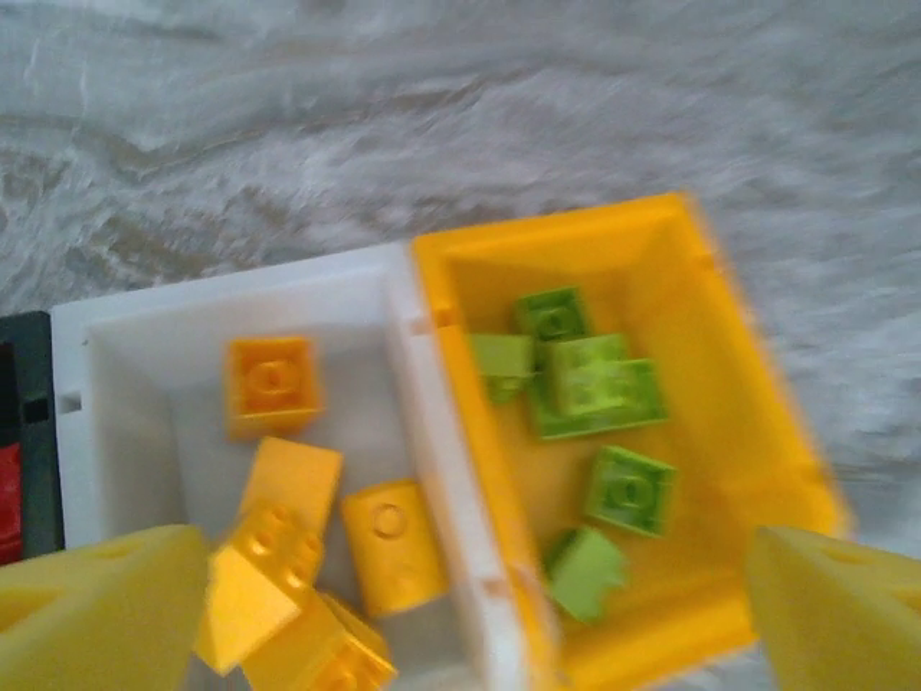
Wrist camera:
If the image were displayed upside down on a monitor, which of the orange-yellow brick at (x=266, y=565) or the lime green flat-lying brick at (x=504, y=359) would a viewer see further up the screen?
[A] the lime green flat-lying brick
[B] the orange-yellow brick
Answer: [B]
Would moving the orange-yellow brick at (x=266, y=565) a bit to the right, as the camera sees it, bring it sideways closer to the lime green lego at (x=631, y=485)?
[A] no
[B] yes
Answer: [B]
To swap the places of the lime green lego at (x=631, y=485) and the orange-yellow brick at (x=266, y=565), which way in the image must the orange-yellow brick at (x=266, y=565) move, left or right?
[A] left
[B] right
Answer: [B]
Sweeping your gaze down the frame from its upper edge, which would you notice first, the lime green flat-lying brick at (x=504, y=359) or the lime green lego at (x=631, y=485)?
[A] the lime green flat-lying brick
[B] the lime green lego
Answer: [A]
